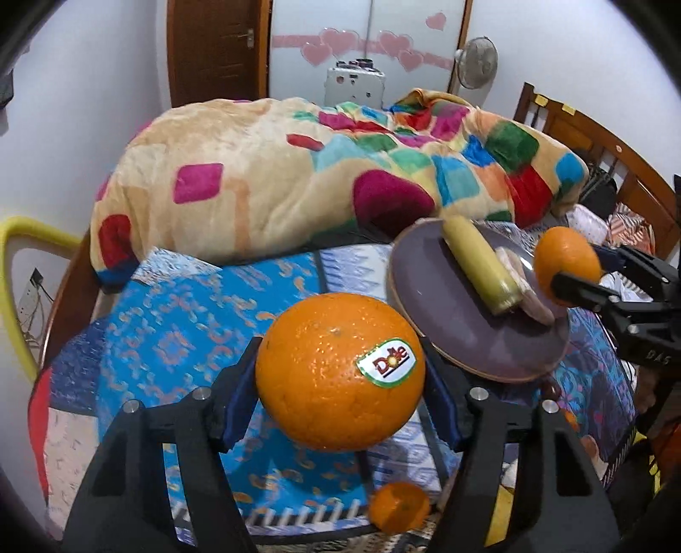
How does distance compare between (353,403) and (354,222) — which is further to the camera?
(354,222)

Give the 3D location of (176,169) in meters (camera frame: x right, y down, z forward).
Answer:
(-0.304, -0.194, 0.386)

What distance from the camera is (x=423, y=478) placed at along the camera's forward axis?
12.0cm

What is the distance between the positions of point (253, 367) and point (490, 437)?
8.2 cm

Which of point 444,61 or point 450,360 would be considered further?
point 444,61

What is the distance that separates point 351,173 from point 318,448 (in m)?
0.377

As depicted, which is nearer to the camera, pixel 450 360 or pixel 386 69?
pixel 450 360

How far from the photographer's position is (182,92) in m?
1.641

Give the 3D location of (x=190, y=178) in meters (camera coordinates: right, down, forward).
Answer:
(-0.264, -0.168, 0.379)

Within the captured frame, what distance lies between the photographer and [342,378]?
72 millimetres

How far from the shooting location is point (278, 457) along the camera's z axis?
0.414 feet

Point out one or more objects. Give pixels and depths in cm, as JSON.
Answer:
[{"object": "plate", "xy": [447, 322], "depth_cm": 19.5}]

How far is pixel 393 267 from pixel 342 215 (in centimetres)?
19.7

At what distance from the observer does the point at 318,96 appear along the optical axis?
1.589m

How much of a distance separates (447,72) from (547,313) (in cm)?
225.2

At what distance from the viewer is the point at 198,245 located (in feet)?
1.220

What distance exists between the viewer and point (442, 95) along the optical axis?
2.634 ft

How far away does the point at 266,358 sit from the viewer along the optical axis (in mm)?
85
